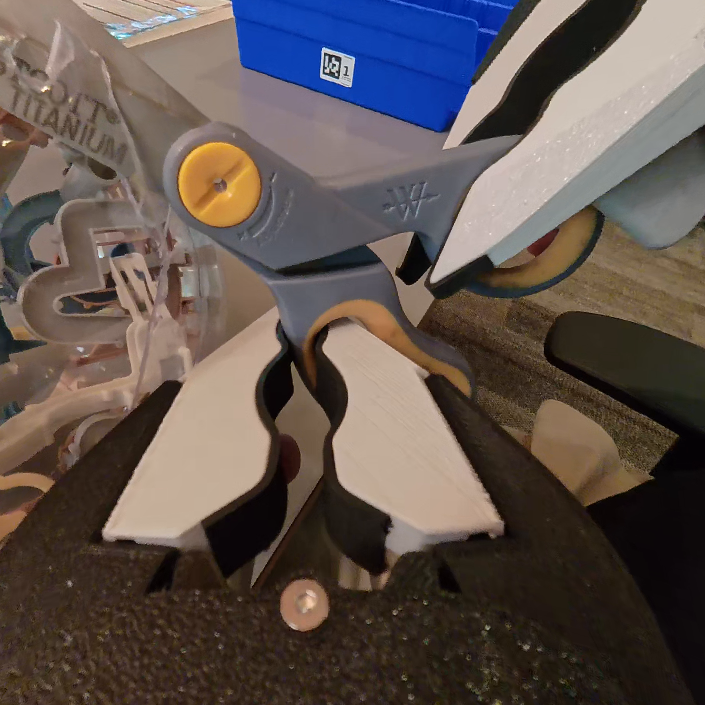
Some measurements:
Question: Between the coded sticker at (x=336, y=68) and the printed sheet at (x=147, y=7), what's the distance? [mm] Answer in a sentence.
Answer: That's roughly 377 millimeters.

Question: What is the distance between the camera and the spot at pixel (x=267, y=167)? [mm] Tell me briefly.
Answer: Estimated at 86 millimeters.

Question: Depth reading at the printed sheet at (x=147, y=7)? [mm] Tell me briefly.
Answer: 580 millimeters or so.

Question: How far does the coded sticker at (x=336, y=68) lie from the point of view of this shot? [mm] Answer in a sentence.
Answer: Its depth is about 452 millimeters.

Question: What distance separates the spot at pixel (x=463, y=535) from the camera? [mm] Tell me briefly.
Answer: Roughly 68 millimeters from the viewpoint.

Question: Tell me the distance from the viewpoint to the spot at pixel (x=2, y=633). [mm] Answer in a sentence.
Answer: The camera is 50 millimeters from the spot at pixel (x=2, y=633).

Question: Which one's nearer, the spot at pixel (x=211, y=435) or the spot at pixel (x=286, y=98)? Answer in a sentence.
Answer: The spot at pixel (x=211, y=435) is nearer.

Question: Estimate the distance between the camera and the spot at pixel (x=159, y=395). [mm] Answer in a sentence.
Answer: Its depth is about 86 millimeters.

